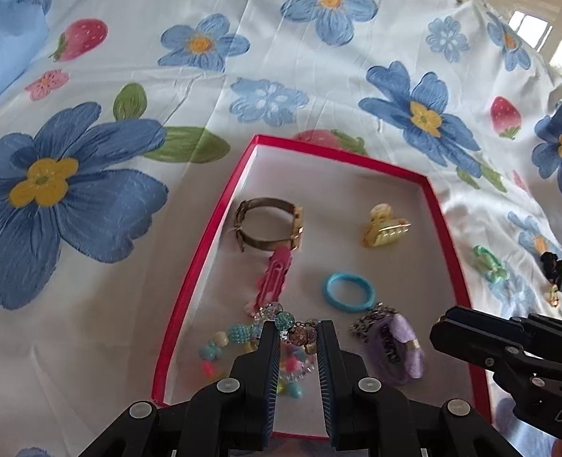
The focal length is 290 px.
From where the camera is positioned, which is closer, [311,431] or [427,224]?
[311,431]

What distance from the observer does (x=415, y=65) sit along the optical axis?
470 millimetres

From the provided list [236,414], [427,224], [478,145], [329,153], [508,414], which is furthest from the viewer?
[478,145]

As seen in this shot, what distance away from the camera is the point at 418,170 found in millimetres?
362

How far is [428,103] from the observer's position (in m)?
0.509

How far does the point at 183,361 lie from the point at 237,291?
66 mm

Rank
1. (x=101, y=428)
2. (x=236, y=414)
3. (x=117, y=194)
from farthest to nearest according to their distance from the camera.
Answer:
(x=117, y=194) > (x=101, y=428) > (x=236, y=414)

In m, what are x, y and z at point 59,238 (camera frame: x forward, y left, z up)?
(0.191, 0.186, -0.003)

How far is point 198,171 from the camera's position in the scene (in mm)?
289

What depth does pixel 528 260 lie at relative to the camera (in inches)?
11.73

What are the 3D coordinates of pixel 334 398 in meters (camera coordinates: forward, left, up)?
(0.071, -0.015, -0.048)

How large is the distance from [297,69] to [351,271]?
0.369 meters

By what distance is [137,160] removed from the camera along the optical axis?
267mm

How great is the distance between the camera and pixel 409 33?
1.424ft

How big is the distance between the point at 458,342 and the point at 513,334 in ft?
0.132

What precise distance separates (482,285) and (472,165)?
30.5 cm

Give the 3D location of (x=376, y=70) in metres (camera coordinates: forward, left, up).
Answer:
(0.467, -0.172, 0.301)

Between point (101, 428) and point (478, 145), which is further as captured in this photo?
point (478, 145)

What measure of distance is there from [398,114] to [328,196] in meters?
0.298

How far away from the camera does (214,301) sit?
7.68 inches

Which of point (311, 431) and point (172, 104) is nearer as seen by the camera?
point (311, 431)

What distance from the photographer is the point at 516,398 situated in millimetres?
80

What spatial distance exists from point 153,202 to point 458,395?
299mm
